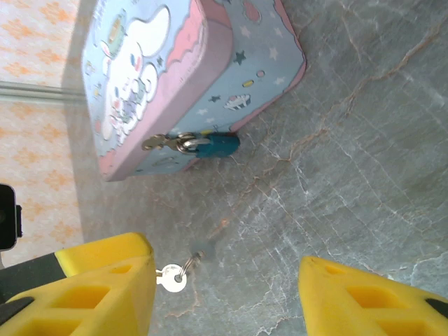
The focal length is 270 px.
[request] What about the tiny teal padlock at (212, 146), within 5.6 cm of the jaw tips? Yes or no?
[reply] no
